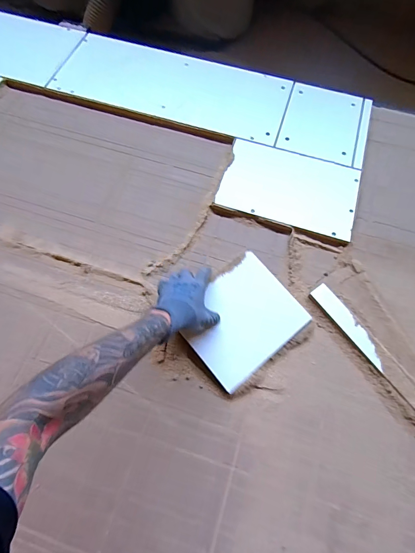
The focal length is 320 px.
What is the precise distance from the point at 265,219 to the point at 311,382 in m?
0.385

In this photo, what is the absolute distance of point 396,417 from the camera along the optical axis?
602 millimetres

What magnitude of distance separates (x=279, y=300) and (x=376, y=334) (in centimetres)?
22.3

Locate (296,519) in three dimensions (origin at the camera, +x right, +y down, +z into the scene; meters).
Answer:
(0.150, 0.410, 0.534)

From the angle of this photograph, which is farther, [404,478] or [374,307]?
[374,307]

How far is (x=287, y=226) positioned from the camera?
2.506 ft

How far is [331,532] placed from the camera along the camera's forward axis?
0.524m

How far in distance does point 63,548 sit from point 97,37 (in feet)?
4.410

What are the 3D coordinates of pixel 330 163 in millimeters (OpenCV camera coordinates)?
(331, -305, 852)

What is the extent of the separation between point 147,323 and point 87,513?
339mm

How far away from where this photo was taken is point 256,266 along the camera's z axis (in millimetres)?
690

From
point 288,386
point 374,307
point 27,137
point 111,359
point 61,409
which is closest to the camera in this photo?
point 61,409

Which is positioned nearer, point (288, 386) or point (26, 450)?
point (26, 450)

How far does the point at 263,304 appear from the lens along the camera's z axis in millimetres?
664

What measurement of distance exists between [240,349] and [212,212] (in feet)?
1.131

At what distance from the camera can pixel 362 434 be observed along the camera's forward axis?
0.584m

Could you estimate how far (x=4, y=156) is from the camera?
33.76 inches

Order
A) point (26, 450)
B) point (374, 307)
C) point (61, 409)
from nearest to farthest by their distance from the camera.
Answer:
1. point (26, 450)
2. point (61, 409)
3. point (374, 307)

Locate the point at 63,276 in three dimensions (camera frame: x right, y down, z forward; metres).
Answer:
(-0.320, 0.000, 0.704)

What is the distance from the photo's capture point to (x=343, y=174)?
32.87 inches

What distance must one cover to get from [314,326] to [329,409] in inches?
6.46

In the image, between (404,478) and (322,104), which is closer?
(404,478)

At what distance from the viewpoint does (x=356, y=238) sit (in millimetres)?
776
